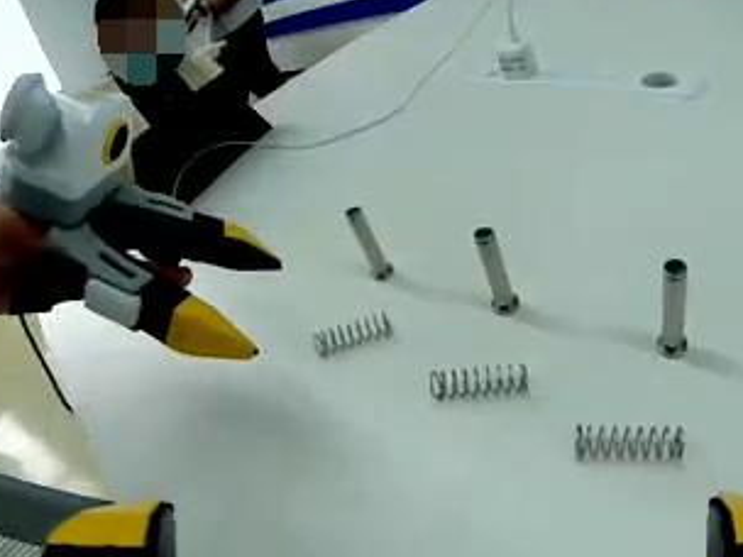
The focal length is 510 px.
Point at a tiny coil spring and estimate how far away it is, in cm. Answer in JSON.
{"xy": [472, 382], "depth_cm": 27.3}
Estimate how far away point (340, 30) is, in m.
3.214
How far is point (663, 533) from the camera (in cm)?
18.1
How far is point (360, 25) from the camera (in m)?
3.096
